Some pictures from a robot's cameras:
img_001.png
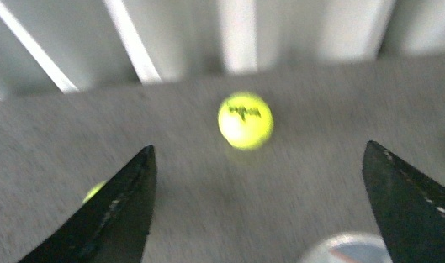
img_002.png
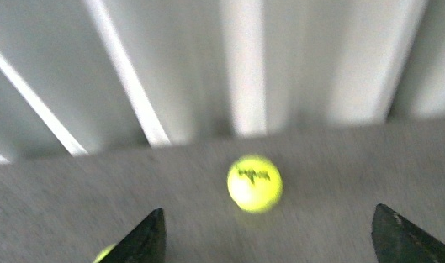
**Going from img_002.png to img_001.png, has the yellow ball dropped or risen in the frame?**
risen

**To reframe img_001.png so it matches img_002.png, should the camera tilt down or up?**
up

